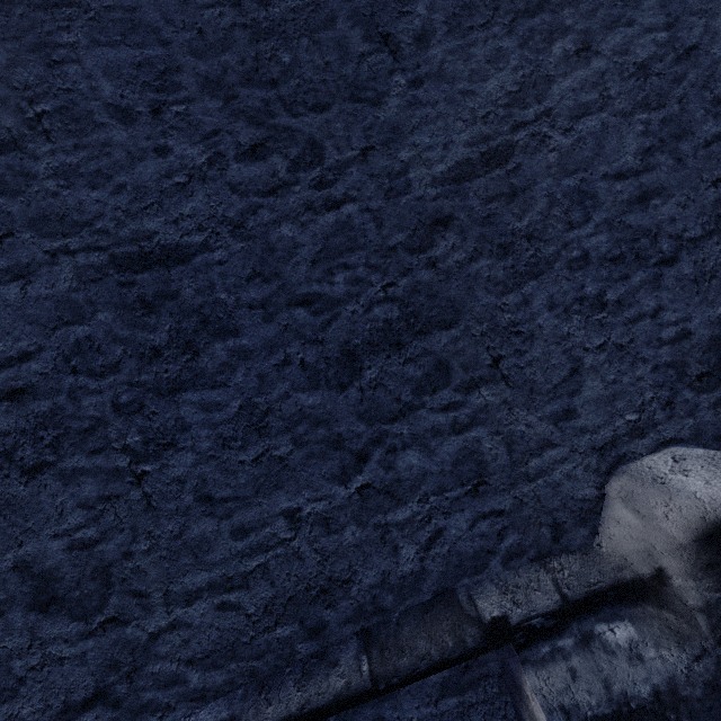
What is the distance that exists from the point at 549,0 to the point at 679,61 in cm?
80

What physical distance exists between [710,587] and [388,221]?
2275 millimetres

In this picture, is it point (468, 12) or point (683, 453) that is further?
point (468, 12)

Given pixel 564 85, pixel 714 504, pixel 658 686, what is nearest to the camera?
pixel 714 504

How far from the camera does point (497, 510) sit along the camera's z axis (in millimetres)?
1884

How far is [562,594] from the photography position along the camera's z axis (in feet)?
5.73

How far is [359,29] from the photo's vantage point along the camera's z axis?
6.64 ft

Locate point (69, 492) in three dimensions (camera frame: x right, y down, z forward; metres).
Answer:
(-1.37, 0.62, 1.70)

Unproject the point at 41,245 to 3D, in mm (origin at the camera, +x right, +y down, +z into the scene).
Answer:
(-1584, -573, 1788)

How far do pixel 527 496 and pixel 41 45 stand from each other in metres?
3.46

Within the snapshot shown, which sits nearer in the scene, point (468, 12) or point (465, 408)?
point (465, 408)

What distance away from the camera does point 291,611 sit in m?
1.77

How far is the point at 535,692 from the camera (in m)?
1.64

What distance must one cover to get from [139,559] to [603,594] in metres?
2.25

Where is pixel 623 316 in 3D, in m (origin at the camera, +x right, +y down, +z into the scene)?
(1.41, -0.24, 1.93)

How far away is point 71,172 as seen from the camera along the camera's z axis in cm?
184

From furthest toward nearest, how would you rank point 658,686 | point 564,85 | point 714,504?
point 564,85 > point 658,686 > point 714,504

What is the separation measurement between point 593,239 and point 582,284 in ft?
0.84

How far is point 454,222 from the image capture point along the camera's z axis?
1962mm

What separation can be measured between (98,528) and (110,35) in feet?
8.34

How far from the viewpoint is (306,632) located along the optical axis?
1.77m

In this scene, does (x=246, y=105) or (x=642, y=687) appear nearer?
(x=642, y=687)

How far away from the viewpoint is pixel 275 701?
65.2 inches
